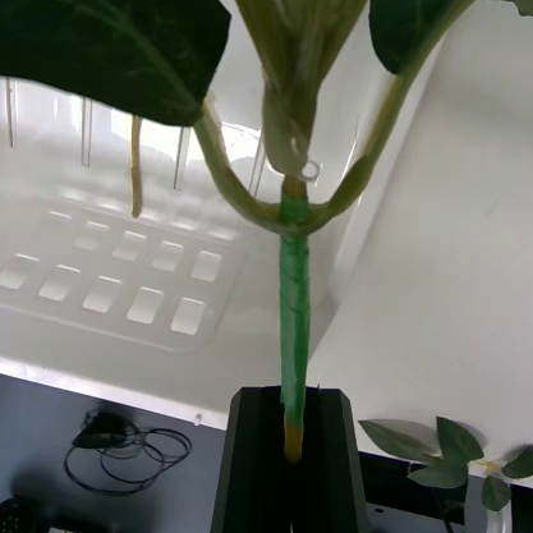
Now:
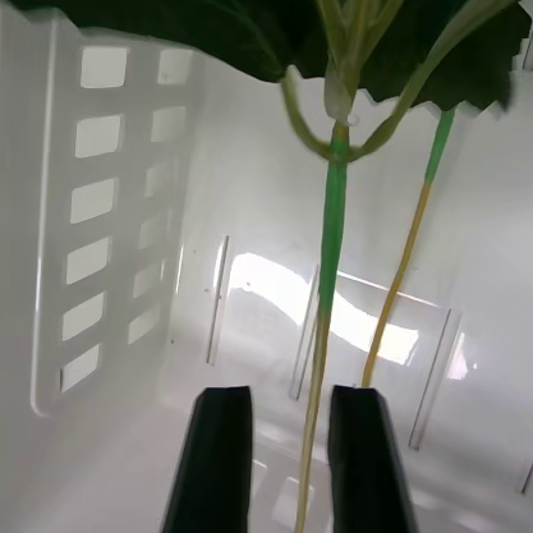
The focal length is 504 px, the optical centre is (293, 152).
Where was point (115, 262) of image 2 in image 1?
out of view
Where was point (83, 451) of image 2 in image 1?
out of view
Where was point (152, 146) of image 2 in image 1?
out of view
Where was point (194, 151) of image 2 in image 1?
out of view
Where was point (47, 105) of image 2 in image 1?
out of view
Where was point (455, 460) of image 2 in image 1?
[206, 194]
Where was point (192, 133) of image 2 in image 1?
out of view
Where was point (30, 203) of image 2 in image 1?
out of view
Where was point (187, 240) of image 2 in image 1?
out of view
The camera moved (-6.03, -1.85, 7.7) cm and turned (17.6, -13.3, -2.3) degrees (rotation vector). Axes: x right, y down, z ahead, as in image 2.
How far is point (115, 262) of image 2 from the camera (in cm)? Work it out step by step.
Same point in image 1: out of view, so can't triangulate
Depth ≈ 22.2 cm
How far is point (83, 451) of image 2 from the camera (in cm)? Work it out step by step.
Same point in image 1: out of view, so can't triangulate
Depth ≈ 23.5 cm
